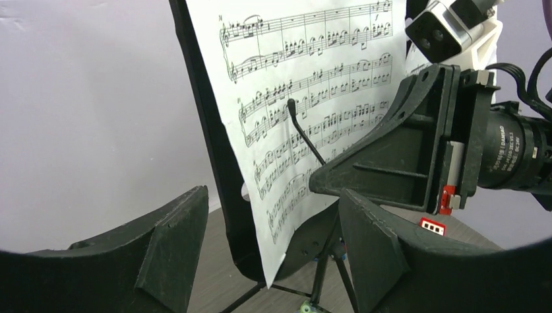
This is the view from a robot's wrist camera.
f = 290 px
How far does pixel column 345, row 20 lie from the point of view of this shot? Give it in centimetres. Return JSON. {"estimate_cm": 23.3}
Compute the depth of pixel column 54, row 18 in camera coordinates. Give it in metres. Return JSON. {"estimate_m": 0.488}
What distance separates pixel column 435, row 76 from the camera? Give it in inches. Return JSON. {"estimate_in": 7.4}
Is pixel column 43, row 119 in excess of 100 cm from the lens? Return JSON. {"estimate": false}
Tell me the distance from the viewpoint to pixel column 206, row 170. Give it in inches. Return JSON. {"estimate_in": 31.7}
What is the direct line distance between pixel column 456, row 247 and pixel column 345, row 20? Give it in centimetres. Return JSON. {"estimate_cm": 21.1}
